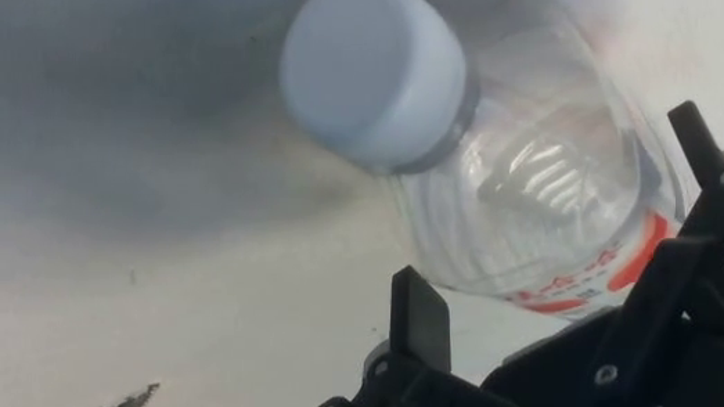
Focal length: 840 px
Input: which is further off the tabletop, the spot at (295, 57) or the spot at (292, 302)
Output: The spot at (295, 57).
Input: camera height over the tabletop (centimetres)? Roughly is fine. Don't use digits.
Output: Twelve centimetres.
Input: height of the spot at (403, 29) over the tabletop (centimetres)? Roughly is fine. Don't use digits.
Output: Three centimetres.
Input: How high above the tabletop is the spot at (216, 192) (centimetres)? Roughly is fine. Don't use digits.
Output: Zero centimetres.
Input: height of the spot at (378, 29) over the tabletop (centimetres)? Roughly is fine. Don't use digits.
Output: Three centimetres.
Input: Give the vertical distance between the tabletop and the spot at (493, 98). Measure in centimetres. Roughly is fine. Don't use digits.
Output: Three centimetres.
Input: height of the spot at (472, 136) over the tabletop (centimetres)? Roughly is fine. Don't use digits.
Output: Four centimetres.
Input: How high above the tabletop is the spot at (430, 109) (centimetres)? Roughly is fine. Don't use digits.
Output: Four centimetres.
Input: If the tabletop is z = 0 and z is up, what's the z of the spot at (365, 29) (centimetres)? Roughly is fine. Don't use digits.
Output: Three centimetres.
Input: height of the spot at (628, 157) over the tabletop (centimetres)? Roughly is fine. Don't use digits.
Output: Five centimetres.
